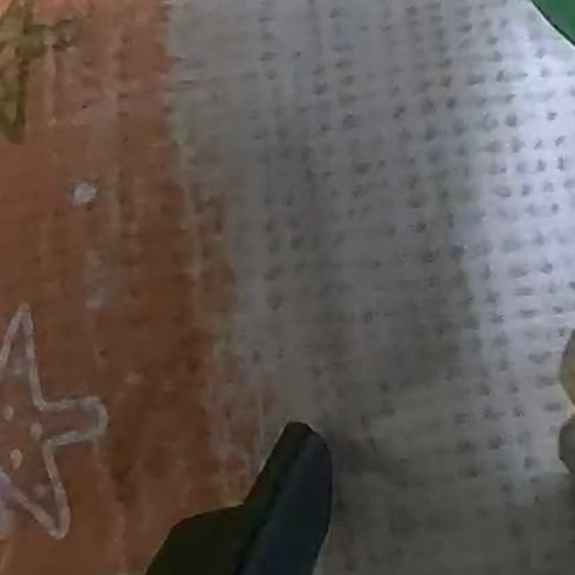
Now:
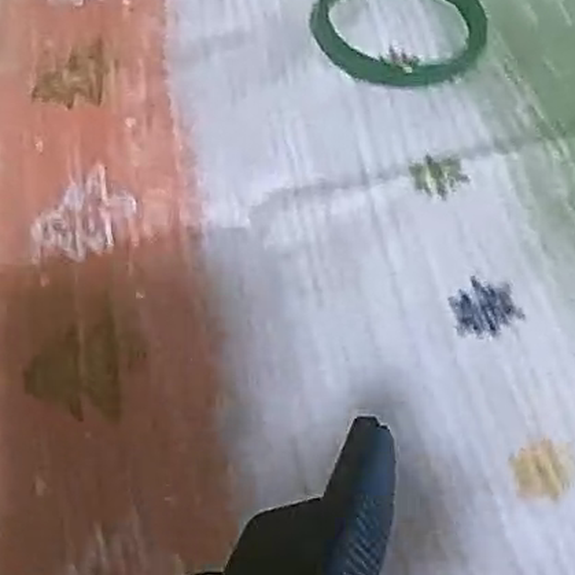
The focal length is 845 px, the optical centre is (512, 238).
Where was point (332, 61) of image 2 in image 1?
[550, 22]
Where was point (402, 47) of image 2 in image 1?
out of view
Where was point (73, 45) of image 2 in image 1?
out of view
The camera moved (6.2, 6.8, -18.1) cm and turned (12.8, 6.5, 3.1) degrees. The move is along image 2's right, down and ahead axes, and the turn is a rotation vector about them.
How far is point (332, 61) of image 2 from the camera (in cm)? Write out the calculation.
In image 1: (550, 22)
Lens distortion: too large to triangulate
Depth ≈ 33.3 cm
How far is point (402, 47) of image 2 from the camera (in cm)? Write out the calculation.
In image 1: out of view, so can't triangulate
Depth ≈ 34.3 cm
